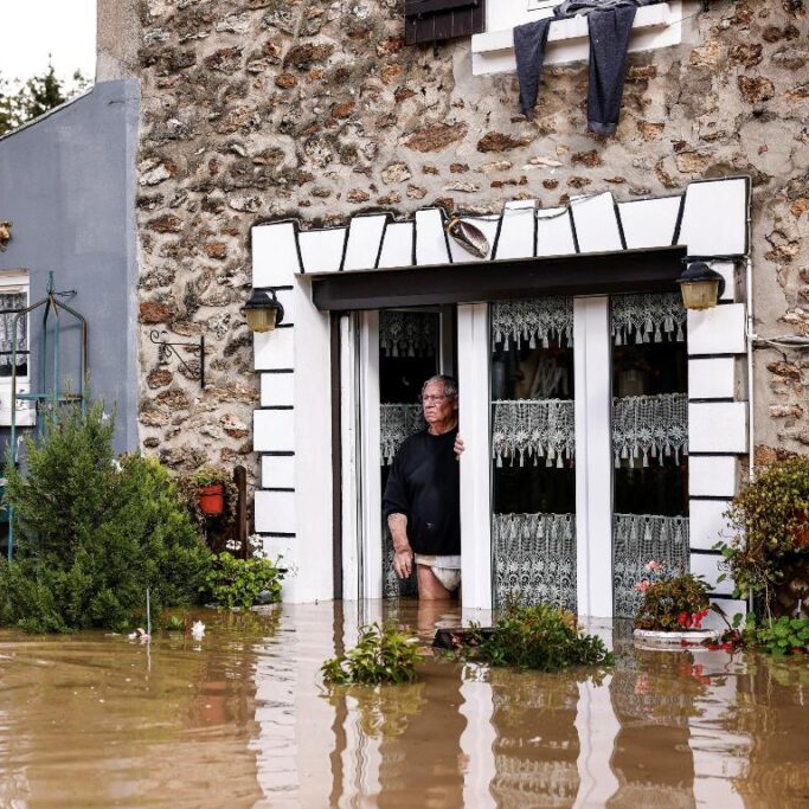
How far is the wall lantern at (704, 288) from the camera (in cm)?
914.1
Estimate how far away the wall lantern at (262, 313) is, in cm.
1108.6
